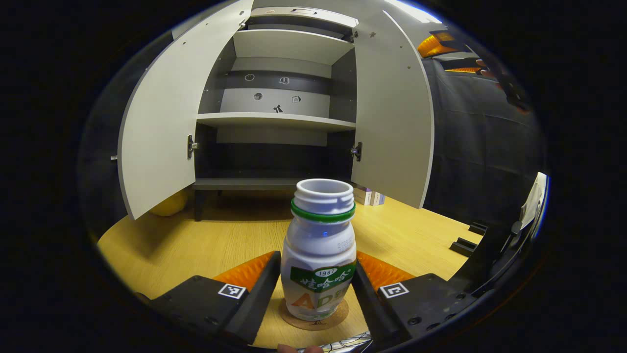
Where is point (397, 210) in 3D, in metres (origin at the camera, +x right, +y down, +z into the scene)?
(0.320, 0.136, 0.522)

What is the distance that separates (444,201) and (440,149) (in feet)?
1.227

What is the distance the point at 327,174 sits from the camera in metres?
0.529

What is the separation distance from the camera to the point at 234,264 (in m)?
0.234

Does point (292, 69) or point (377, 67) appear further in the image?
point (292, 69)

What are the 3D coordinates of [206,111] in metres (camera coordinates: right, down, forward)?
(-0.334, -0.241, 0.367)

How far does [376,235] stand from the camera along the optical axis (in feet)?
1.187

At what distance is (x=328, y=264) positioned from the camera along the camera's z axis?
0.081 metres

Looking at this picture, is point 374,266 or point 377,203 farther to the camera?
point 377,203

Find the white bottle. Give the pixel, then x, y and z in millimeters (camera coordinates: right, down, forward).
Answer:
(319,255), at (4, 51, 82)

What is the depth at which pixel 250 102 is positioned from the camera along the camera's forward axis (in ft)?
1.752

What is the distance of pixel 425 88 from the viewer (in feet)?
0.637

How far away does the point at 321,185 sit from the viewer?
11.0 centimetres

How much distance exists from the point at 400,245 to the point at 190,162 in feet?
1.840

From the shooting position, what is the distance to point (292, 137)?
0.608 metres

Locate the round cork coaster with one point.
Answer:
(335, 319)

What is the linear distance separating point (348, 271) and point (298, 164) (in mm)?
573

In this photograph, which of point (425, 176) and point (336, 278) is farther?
point (425, 176)

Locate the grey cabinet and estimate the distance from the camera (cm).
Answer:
[274,120], 38.5 cm

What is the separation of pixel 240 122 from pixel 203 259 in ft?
1.373
